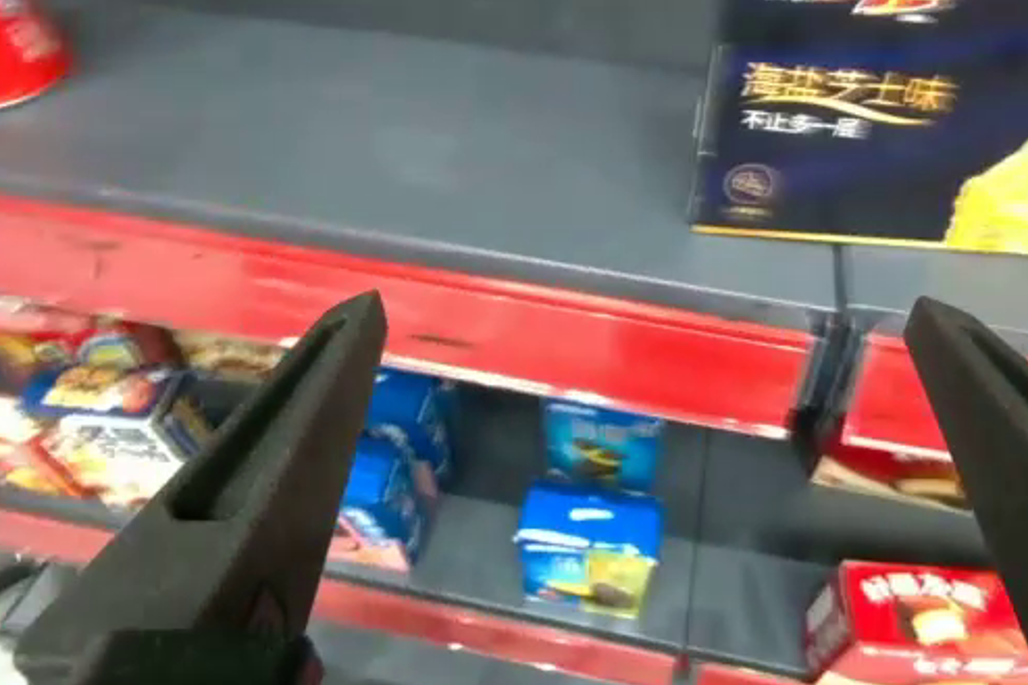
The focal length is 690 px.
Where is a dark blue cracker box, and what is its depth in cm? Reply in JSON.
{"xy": [589, 531], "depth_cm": 46.5}
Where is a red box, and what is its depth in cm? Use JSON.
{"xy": [912, 631], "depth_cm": 44.9}
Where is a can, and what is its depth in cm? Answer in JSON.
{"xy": [3, 53], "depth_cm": 27.5}
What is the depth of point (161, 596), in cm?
6.6
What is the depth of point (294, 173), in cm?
26.5
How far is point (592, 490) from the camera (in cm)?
48.3
